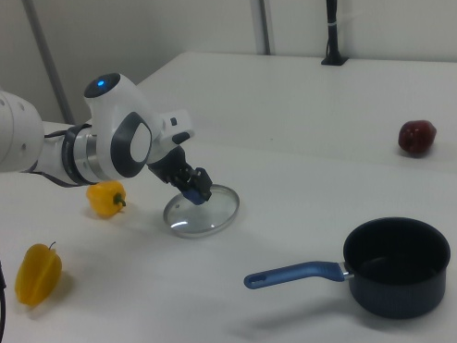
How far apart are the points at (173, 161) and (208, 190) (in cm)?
12.7
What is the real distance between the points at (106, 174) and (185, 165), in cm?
20.9
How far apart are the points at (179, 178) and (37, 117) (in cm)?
41.4
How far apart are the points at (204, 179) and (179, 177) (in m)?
0.05
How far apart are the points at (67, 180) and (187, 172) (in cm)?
24.0
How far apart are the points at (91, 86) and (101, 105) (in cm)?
5.3
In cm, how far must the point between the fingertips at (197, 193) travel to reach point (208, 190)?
4.8
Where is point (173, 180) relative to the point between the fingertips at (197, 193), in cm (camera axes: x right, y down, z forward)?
-4.6, -2.8, -4.1
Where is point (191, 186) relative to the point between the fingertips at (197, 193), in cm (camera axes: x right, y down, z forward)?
-0.4, -1.7, -7.2
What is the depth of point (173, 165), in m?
1.08
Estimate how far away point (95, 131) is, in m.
0.92
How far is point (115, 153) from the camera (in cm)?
90.8
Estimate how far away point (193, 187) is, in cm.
114.7
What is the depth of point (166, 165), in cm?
107.4
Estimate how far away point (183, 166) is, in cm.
110.3
